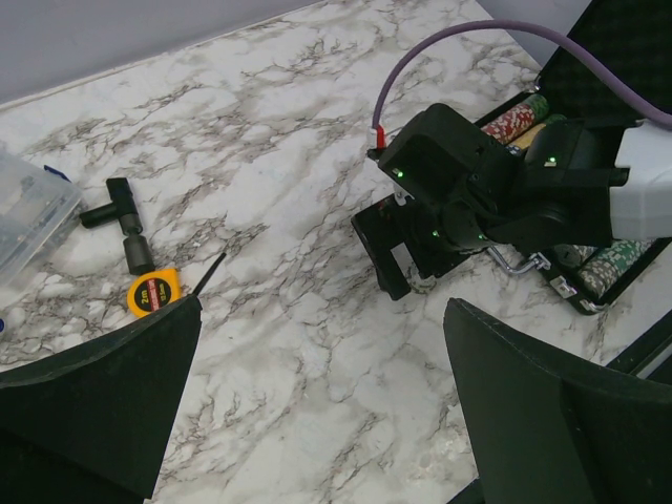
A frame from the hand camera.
Prompt: Please report the distance between the lens and point (44,458).
A) 1.4 inches
B) 0.7 inches
C) 2.8 inches
D) 5.9 inches
Response: C

Prompt: Work out how far point (573,144) is from the camera's viewpoint.
A) 10.3 inches
B) 6.9 inches
Response: A

Prompt: Which is further off, point (453,57) or point (107,54)?
A) point (453,57)
B) point (107,54)
Response: A

Prompt: Please report the distance between the lens and point (86,453).
A) 3.3 inches
B) 5.9 inches
C) 1.9 inches
D) 1.0 inches
Response: A

Prompt: depth of point (550,103)
A) 70.6 inches
B) 14.1 inches
C) 41.3 inches
D) 24.1 inches
Response: D

Prompt: distance from camera to point (486,60)?
A) 13.0 inches
B) 27.2 inches
Response: B

